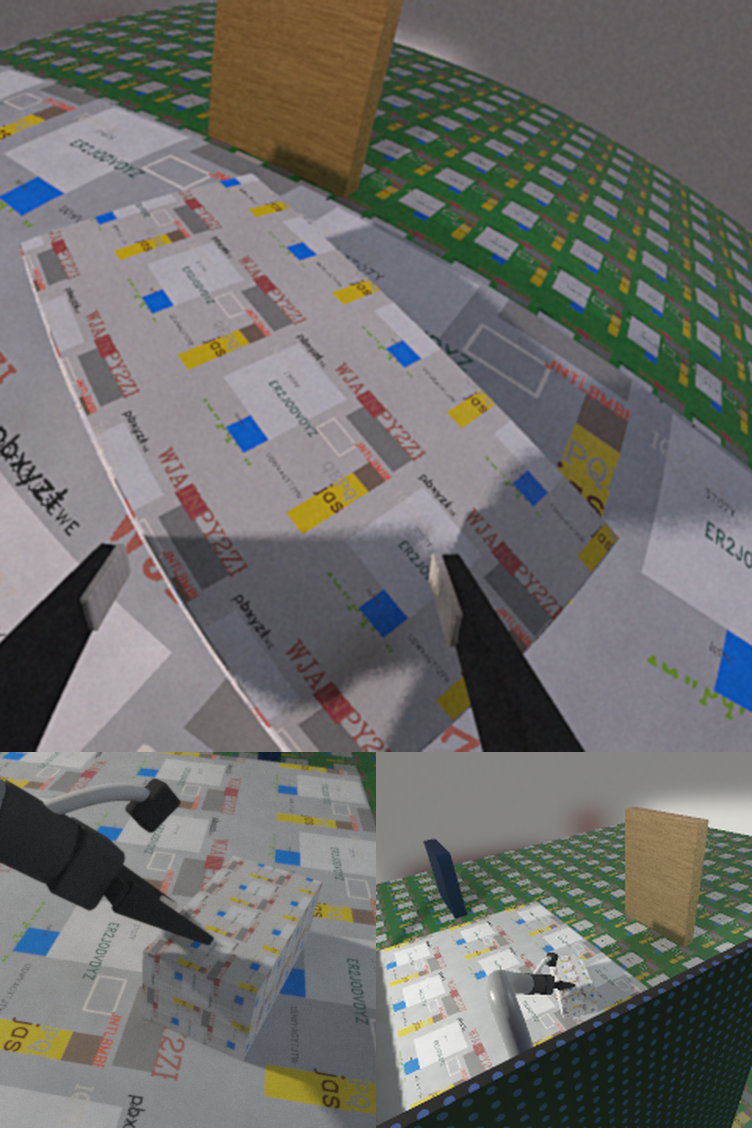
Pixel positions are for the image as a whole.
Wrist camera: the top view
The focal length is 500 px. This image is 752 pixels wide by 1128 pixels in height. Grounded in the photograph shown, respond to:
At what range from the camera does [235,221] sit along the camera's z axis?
20.0cm

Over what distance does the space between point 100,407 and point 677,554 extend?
31.7 centimetres

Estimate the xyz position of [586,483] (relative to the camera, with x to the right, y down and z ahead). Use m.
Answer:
(0.128, 0.064, 0.277)

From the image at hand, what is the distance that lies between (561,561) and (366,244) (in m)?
0.287

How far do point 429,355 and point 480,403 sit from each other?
2.5 cm

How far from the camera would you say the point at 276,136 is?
72.91 inches

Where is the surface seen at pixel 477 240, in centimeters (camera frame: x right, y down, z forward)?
(41.7, -54.1, 191.8)

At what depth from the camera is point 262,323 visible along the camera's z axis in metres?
0.167

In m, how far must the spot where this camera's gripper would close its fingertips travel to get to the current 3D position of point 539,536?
0.079

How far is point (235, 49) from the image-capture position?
165.6 centimetres

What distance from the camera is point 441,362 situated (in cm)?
17.5

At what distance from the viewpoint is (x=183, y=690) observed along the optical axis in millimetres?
162

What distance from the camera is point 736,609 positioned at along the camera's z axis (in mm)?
240

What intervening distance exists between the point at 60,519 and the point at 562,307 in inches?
71.93

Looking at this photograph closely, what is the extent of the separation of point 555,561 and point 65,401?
24.0cm

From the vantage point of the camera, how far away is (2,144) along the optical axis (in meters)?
0.370

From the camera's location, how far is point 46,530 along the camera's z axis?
18.4cm

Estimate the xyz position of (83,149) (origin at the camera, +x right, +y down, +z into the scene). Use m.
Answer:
(-0.277, -0.220, 0.384)

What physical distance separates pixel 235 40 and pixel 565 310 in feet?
5.504

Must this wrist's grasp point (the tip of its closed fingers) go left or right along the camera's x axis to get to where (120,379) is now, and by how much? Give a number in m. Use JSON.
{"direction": "left", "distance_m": 0.055}
